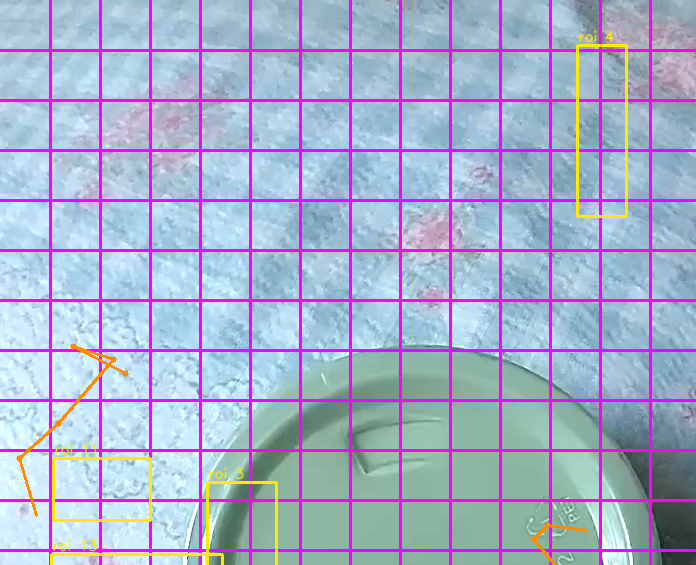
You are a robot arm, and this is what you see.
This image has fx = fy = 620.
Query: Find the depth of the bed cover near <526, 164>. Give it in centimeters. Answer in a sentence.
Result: Its depth is about 15.1 cm.
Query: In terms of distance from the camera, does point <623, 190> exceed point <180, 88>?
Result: no
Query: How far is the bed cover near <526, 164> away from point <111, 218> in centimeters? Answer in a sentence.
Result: They're about 11.4 cm apart.
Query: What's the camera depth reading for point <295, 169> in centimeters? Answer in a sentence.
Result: Point <295, 169> sits about 16.3 cm away.
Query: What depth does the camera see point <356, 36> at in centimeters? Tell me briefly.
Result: About 18.5 cm.
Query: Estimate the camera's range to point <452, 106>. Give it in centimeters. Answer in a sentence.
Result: That's 16.4 cm.
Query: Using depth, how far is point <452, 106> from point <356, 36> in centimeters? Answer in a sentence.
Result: I'd say 4.4 cm.
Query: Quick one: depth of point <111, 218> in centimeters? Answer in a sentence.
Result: It's roughly 16.8 cm from the lens.
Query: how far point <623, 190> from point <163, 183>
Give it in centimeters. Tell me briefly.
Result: Around 12.4 cm.
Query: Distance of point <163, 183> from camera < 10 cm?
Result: no
